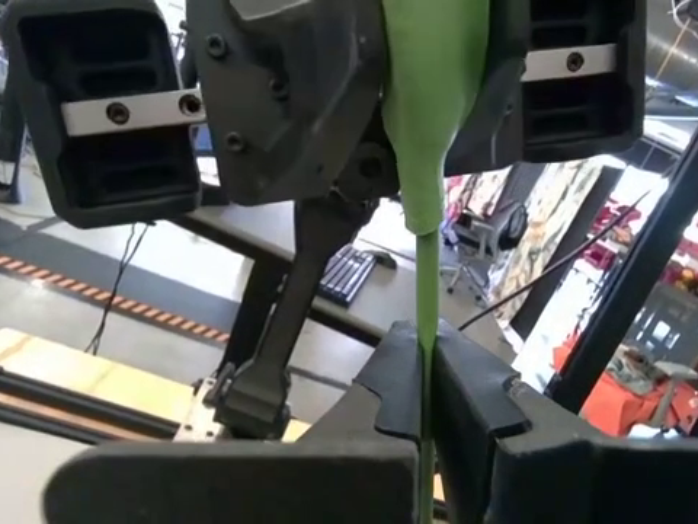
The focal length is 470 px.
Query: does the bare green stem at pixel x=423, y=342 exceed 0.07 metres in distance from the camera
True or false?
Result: true
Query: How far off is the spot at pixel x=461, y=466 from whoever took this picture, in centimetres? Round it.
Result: roughly 7 centimetres
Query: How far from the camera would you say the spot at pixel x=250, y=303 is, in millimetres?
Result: roughly 1131 millimetres
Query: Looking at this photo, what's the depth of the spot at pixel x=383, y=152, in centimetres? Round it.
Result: roughly 15 centimetres
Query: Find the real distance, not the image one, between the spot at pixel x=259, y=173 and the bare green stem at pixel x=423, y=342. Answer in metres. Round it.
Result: roughly 0.06 metres
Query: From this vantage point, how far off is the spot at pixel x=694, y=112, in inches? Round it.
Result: roughly 143 inches
